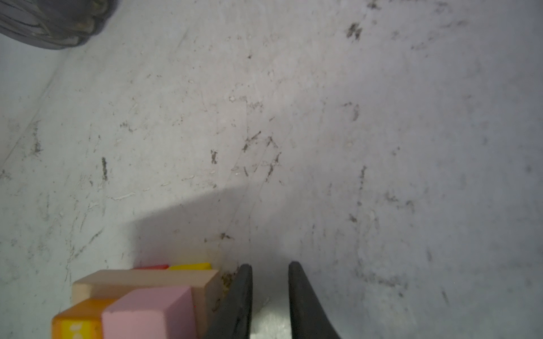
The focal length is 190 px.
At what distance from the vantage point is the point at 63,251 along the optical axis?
138 millimetres

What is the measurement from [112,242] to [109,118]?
3.11 inches

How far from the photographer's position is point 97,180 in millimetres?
133

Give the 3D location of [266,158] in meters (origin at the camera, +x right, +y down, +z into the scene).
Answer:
(-0.001, -0.003, 0.104)

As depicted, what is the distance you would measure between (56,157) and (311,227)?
0.191 meters

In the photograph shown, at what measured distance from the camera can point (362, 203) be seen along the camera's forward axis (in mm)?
92

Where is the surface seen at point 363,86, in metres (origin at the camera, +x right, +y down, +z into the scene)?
(0.047, -0.035, 0.093)

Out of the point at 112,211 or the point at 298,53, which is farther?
the point at 112,211

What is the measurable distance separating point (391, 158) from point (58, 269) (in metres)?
0.229

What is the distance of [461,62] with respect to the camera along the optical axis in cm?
8.4

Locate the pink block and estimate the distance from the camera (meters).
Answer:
(150,311), 0.067 meters

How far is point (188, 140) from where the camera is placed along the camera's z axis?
0.116m

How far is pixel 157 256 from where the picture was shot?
0.389 feet

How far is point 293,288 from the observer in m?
0.077

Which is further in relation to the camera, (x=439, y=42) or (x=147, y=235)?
(x=147, y=235)

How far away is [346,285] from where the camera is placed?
0.302ft

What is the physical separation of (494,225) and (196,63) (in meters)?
0.164
